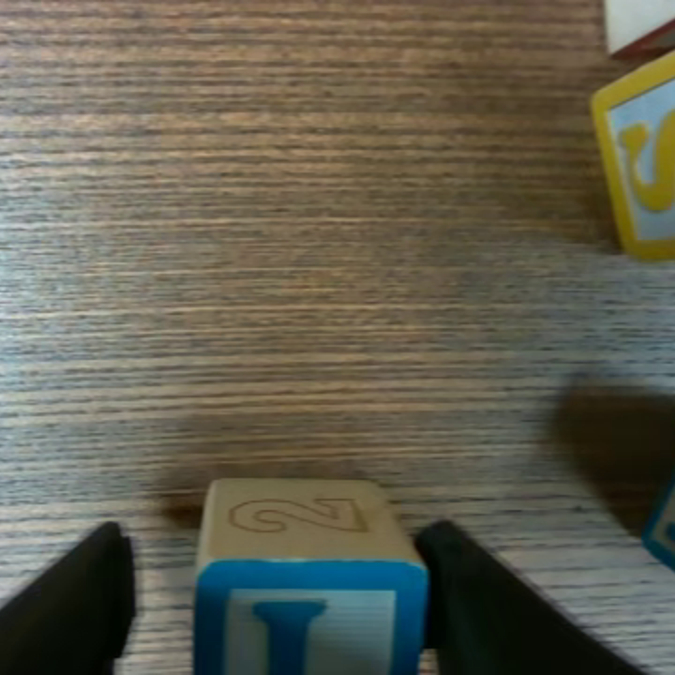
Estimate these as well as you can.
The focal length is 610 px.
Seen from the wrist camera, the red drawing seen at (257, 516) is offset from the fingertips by 0.1 inches to the left.
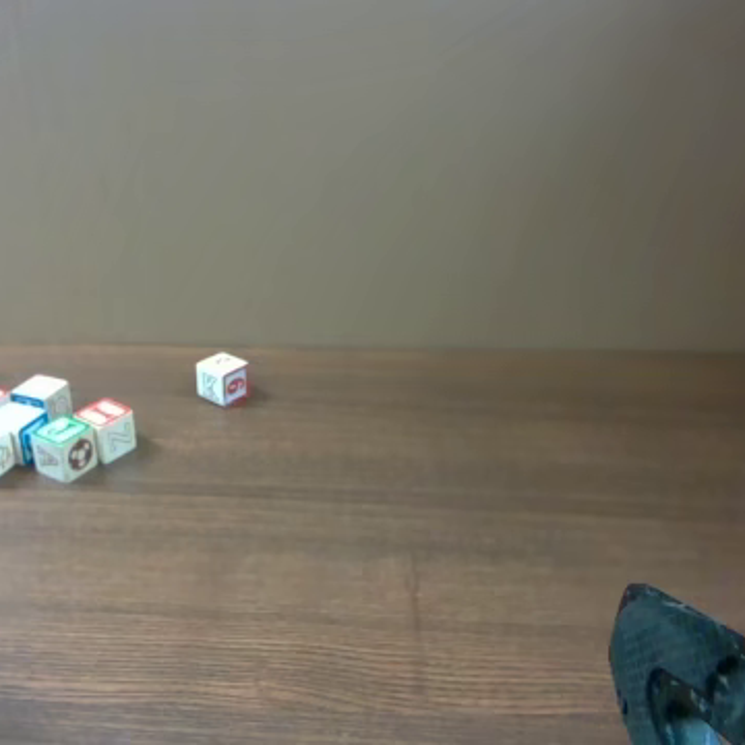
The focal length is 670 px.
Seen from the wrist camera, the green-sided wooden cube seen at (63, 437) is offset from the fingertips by 5.8 inches to the left.
